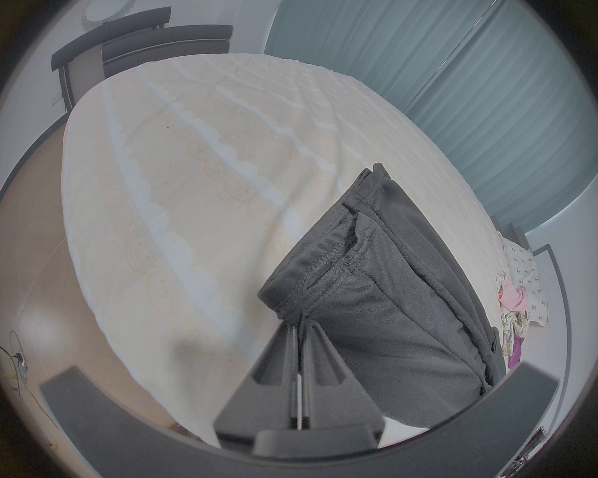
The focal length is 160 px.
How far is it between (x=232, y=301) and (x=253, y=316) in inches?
0.56

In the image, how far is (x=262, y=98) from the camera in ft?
0.630

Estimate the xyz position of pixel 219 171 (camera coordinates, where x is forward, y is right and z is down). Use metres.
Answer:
(0.114, -0.063, -0.053)

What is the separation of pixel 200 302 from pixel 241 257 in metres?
0.035

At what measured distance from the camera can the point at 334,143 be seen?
189 mm

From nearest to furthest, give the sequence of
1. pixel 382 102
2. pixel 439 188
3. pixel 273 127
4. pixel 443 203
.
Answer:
1. pixel 273 127
2. pixel 443 203
3. pixel 439 188
4. pixel 382 102

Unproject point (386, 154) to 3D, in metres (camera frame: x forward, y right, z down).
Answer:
(0.247, 0.157, -0.151)

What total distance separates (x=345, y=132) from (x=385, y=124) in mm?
259

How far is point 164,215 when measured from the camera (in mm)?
86

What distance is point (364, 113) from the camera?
33.2 centimetres

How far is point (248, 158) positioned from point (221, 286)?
0.108 m

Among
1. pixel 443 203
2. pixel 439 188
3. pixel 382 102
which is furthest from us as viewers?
pixel 382 102

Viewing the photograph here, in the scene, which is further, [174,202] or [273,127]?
[273,127]

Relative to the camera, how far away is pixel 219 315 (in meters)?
0.076

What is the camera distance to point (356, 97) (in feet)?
1.364

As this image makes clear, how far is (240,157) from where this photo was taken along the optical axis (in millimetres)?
128

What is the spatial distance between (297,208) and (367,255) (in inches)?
2.64

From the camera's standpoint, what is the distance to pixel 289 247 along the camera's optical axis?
110 millimetres

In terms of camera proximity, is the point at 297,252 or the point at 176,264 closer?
the point at 176,264

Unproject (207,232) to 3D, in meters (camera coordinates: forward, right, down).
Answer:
(0.092, -0.057, -0.004)

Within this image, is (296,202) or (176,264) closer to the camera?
(176,264)

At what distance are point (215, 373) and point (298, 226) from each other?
4.19 inches

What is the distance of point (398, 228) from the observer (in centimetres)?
15.0
